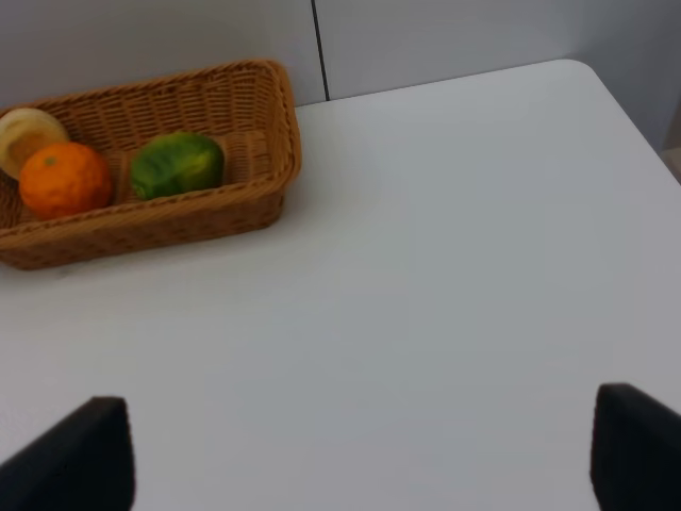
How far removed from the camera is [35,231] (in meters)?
0.487

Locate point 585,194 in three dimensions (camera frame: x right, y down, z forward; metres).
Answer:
(0.207, -0.055, 0.541)

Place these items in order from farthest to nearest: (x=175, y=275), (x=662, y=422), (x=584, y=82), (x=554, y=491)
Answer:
(x=584, y=82) → (x=175, y=275) → (x=554, y=491) → (x=662, y=422)

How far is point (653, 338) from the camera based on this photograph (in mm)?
435

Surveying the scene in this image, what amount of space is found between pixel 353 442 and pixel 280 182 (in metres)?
0.204

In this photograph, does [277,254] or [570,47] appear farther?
[570,47]

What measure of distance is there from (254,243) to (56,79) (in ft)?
0.893

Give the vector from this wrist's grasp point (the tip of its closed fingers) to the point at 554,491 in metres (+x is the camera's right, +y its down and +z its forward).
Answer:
(0.119, 0.102, 0.252)

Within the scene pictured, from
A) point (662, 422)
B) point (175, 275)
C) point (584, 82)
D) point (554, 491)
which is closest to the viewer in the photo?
point (662, 422)

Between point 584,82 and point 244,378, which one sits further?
point 584,82

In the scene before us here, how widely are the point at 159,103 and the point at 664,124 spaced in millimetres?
586

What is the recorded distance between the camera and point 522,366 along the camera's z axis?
0.431 metres

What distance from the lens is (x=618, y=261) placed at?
0.485 meters

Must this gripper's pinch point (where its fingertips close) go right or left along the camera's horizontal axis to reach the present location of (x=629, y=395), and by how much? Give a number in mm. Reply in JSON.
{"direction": "right", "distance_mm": 44}

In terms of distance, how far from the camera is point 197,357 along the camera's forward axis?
47.0 cm

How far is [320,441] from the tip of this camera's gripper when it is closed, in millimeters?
303

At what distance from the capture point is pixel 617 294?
1.522 feet

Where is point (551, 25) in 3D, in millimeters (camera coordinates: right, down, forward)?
(217, -239, 659)

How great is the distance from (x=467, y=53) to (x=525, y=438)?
0.424m

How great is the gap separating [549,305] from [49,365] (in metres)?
0.370

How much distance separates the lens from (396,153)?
0.612 m

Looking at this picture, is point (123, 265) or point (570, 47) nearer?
point (123, 265)

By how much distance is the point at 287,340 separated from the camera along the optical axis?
0.471m

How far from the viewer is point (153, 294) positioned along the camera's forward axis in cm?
52.0

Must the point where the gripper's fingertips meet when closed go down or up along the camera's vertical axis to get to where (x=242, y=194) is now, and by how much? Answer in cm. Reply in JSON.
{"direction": "up", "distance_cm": 8.1}

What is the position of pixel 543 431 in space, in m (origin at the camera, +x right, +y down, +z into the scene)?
(0.126, 0.106, 0.398)

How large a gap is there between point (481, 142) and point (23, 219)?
426 mm
